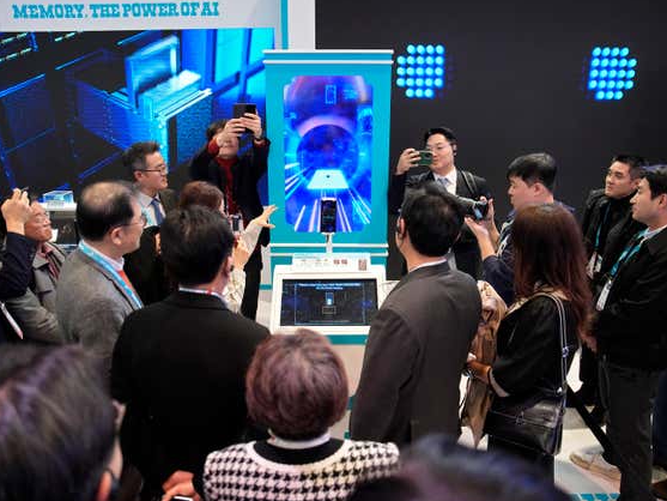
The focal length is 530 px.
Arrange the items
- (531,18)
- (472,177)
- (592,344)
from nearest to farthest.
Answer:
1. (592,344)
2. (472,177)
3. (531,18)

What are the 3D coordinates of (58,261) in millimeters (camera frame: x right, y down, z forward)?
(-1379, 57, 2651)

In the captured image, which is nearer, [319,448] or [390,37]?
[319,448]

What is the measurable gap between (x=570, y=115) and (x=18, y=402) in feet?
16.5

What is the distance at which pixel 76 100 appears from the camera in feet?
16.7

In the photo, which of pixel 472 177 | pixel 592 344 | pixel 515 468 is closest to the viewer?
pixel 515 468

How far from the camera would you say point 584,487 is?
9.50 ft

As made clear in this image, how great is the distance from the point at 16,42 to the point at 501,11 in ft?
14.5

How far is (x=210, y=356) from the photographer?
151 cm

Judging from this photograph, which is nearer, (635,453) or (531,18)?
(635,453)

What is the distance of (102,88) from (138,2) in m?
0.86

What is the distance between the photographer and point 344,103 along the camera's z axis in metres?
3.39

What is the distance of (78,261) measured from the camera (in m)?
1.95

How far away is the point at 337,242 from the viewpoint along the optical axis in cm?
360

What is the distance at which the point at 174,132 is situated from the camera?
5.15 metres

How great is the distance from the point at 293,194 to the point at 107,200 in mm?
1689

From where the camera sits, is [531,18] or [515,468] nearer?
[515,468]

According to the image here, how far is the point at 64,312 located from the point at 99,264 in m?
0.21

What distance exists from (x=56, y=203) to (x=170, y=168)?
1.12 metres

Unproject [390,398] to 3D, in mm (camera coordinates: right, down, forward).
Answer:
(196, 504, 1796)

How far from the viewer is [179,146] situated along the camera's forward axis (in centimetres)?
519

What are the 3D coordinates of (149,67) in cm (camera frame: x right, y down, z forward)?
(-173, -172, 498)

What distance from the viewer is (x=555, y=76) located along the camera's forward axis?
4713mm
